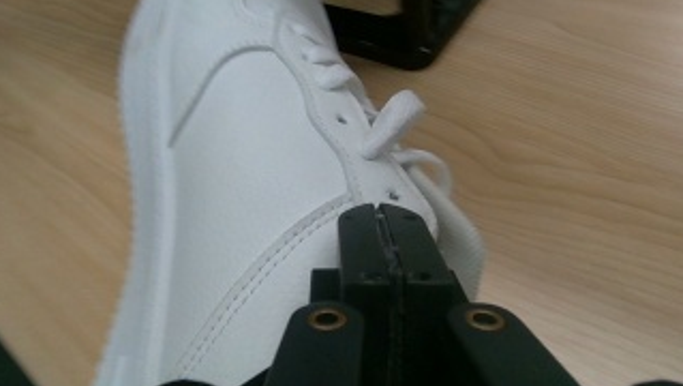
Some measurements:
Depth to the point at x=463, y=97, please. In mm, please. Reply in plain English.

The z-distance from the camera to the point at x=463, y=97 is 272 mm.

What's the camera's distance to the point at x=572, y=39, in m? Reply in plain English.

The estimated depth of the point at x=572, y=39 from the camera is 0.280 m.

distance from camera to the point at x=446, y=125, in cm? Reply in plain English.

The z-distance from the camera to the point at x=446, y=125 is 26.3 cm.

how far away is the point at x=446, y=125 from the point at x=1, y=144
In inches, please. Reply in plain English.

The real-world distance between the point at x=1, y=144 and the point at x=446, y=125 is approximately 12.9 in.

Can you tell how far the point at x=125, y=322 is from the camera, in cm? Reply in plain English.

Measured from the camera, the point at x=125, y=322 is 22.6 cm away.

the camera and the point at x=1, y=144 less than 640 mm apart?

yep

